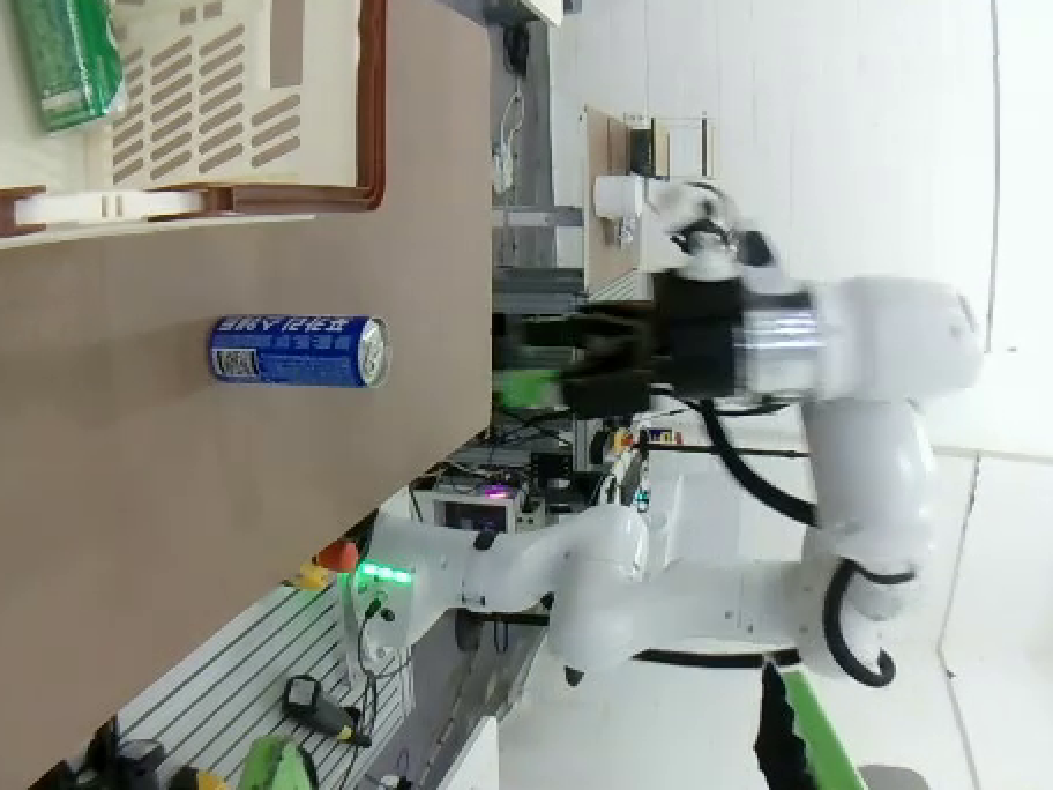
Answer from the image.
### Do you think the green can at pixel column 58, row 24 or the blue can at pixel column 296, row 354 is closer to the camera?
The green can is closer.

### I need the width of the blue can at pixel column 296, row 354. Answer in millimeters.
I'd estimate 51 millimeters.

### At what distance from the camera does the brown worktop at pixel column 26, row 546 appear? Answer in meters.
It's roughly 0.447 meters from the lens.

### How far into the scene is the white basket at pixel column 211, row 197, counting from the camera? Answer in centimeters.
Close to 27.2 centimeters.

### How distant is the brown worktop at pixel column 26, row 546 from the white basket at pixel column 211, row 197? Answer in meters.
0.281 meters

